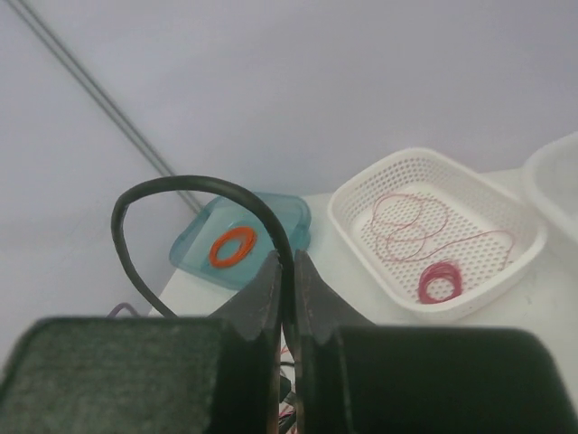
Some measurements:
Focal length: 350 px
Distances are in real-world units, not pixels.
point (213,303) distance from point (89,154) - 0.475 m
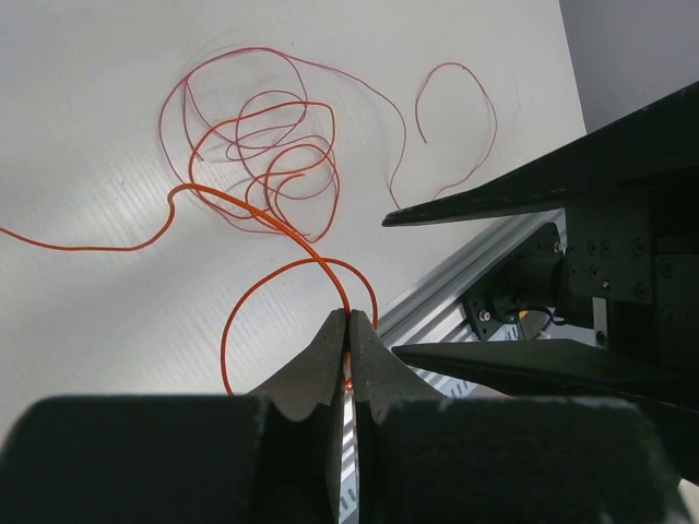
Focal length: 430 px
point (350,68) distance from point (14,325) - 0.338 m
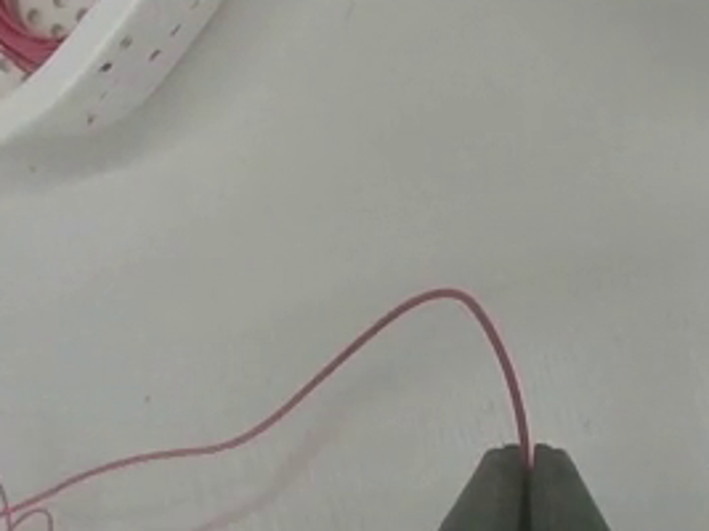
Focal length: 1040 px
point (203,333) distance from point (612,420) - 0.156 m
